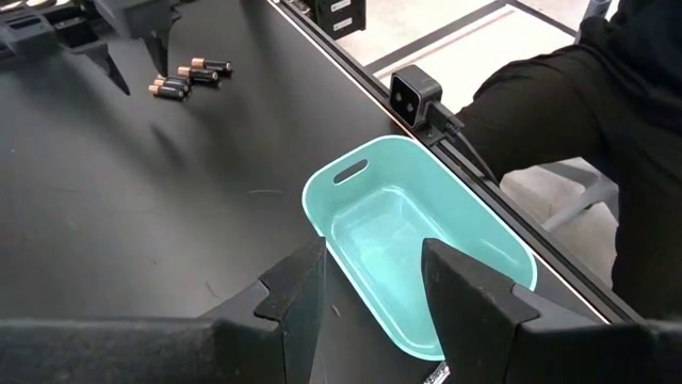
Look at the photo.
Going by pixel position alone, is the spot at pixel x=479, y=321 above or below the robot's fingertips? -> In the photo, the spot at pixel x=479, y=321 is below the robot's fingertips.
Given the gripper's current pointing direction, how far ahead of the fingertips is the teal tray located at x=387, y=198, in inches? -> The teal tray located at x=387, y=198: 7.8 in.
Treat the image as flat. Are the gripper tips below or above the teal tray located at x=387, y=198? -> The gripper tips appear below the teal tray located at x=387, y=198 in the image.
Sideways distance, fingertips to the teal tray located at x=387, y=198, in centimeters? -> Best guess: 2.8 cm to the right.
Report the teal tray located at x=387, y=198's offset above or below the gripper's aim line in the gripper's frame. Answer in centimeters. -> It's 5.4 cm down.
